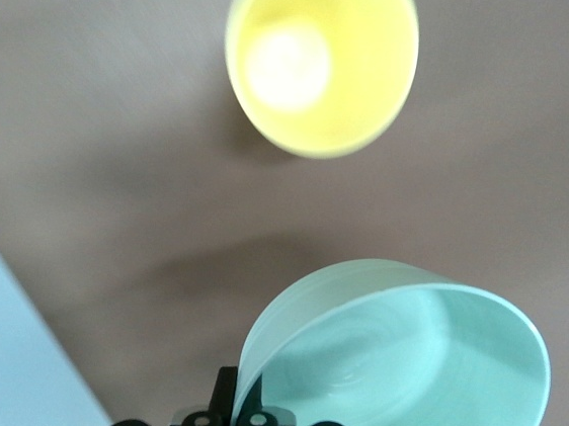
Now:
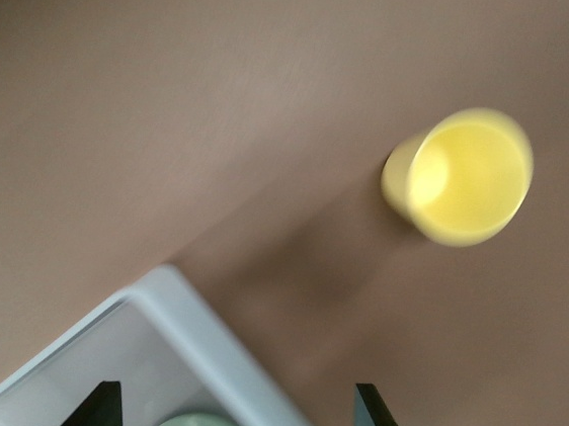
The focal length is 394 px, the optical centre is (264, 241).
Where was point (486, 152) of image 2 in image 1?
[371, 37]
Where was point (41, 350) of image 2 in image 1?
out of view
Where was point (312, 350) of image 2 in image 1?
[83, 262]
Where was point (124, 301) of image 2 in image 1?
out of view
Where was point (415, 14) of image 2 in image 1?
out of view
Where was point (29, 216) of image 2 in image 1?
out of view
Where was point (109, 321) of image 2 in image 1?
out of view
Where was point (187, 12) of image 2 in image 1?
out of view
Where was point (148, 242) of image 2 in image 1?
out of view
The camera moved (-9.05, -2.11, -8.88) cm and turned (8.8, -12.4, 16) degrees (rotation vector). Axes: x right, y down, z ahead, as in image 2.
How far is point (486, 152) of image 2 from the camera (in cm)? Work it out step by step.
Same point in image 1: (371, 37)
Lens distortion: small
Without the rotation = (371, 37) rotated by (-8.8, 12.4, -16) degrees = (403, 65)
Disparity in y = 65 − 152 = -87 px
Pixels from centre = 65 − 241 = -176 px
Depth = (focal length × move down − pixels from centre × move ahead) / disparity = (394 × (-2.11) − (-176) × (-8.88)) / (-87) = (-831.34 − 1562.88) / (-87) = -2394.22 / (-87) = 27.5 cm
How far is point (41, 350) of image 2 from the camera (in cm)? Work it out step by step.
Same point in image 1: out of view, so can't triangulate
Depth by eye ≈ 34.3 cm
